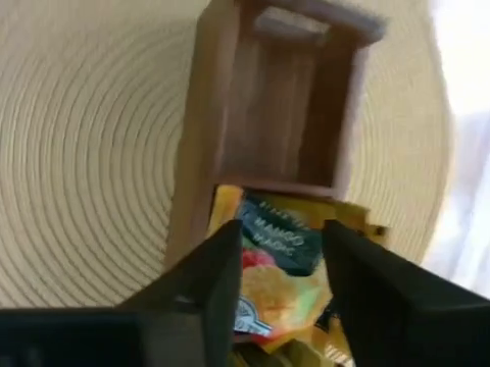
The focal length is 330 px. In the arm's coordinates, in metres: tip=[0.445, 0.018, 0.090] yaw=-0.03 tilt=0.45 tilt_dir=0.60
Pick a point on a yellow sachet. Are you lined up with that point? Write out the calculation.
Yellow sachet: at (270, 267)
Going straight down, the gripper lands at: (247, 215)
Offset right in the picture ≈ 0.008 m
Offset up in the picture ≈ -0.023 m
Picture right, in the arm's axes = (cos(yaw), sin(yaw)) = (cos(-0.03), sin(-0.03)) = (1.000, -0.030)
Picture up, in the arm's axes = (-sin(yaw), cos(yaw)) = (0.030, 1.000)
Move = offset right · picture right + offset up · picture up = 0.008 · (1.000, -0.030) + (-0.023) · (0.030, 1.000) = (0.007, -0.023) m
Goal = tip + move = (0.445, 0.018) + (0.007, -0.023) = (0.452, -0.005) m
Length of the move = √(0.007² + (-0.023)²) = 0.024 m
Lined up (within 0.02 m)? 0.024 ≥ 0.02, so no
